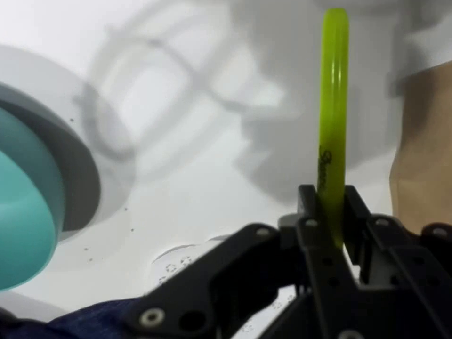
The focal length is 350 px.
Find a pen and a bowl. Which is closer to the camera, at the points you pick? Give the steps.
Pen: pixel (334, 94), depth ≈ 14.4 cm
Bowl: pixel (2, 203), depth ≈ 30.7 cm
Comparison: 14.4 < 30.7
Closer to the camera: pen
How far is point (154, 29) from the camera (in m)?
0.242
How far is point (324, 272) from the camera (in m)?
0.093
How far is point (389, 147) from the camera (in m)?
0.314
